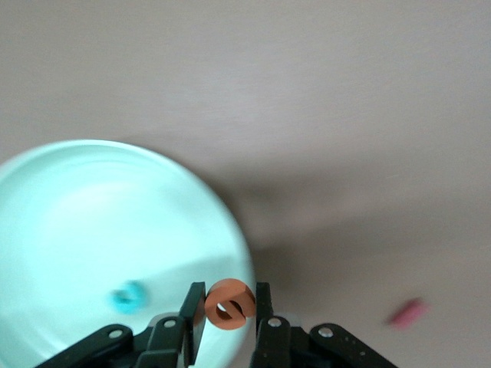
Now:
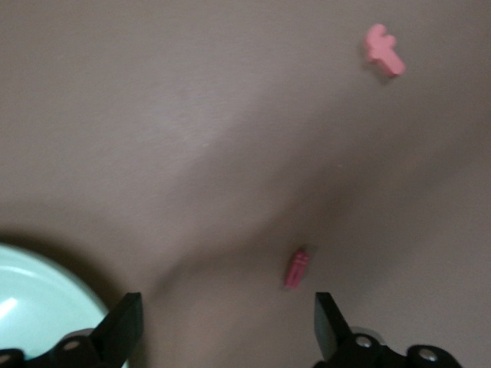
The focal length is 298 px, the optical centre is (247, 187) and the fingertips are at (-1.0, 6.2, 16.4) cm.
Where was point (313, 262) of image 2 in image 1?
[425, 313]
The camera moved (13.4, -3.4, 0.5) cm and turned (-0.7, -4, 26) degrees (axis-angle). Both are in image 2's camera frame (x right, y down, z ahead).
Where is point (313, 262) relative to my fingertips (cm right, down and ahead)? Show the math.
In image 1: (425, 313)
Lens distortion: small
With the camera's turn undone = (425, 313) rotated by (0.7, 4, -26) degrees = (492, 216)
Disparity in x = 492 - 313 = 179 px
Pixels from centre = 492 - 247 = 245 px
Depth = (focal length * move right - pixels from centre * move ahead) / disparity = (298 * 13.4 - 245 * 0.5) / 179 = (3993.2 - 122.5) / 179 = 3870.7 / 179 = 21.6 cm
Right of the camera = (x - centre x) * depth / focal length = (313 - 247) * 21.6 / 298 = 4.8 cm
Down from the camera = (y - centre y) * depth / focal length = (262 - 187) * 21.6 / 298 = 5.4 cm
Offset = (right, down, depth) - fingertips = (4.8, 5.4, 21.6) - (-1.0, 6.2, 16.4) = (5.8, -0.8, 5.2) cm
Would closing now pinch that exact spot? no
